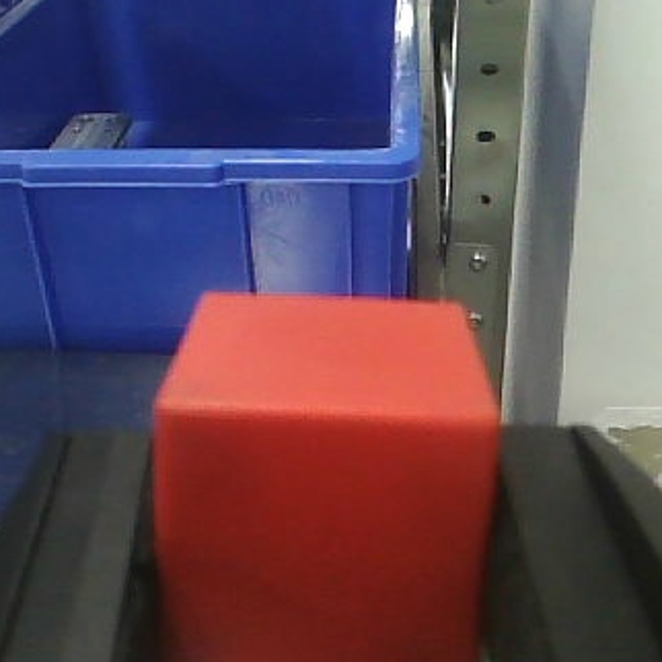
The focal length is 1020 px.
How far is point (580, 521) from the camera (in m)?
0.090
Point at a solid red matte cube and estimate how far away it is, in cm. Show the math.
Pixel: (325, 426)
Edge pixels: (154, 488), (493, 507)
Size in pixels = sqrt((493 - 154)**2 + (507 - 488)**2) = 340 px
Physical size ~ 3.1 cm
Depth = focal length * physical size / size in pixels = 1020 * 3.1 / 340 = 9.3 cm
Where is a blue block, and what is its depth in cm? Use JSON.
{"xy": [262, 77], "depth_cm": 100.9}
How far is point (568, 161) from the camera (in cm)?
83.3
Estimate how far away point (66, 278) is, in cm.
64.2
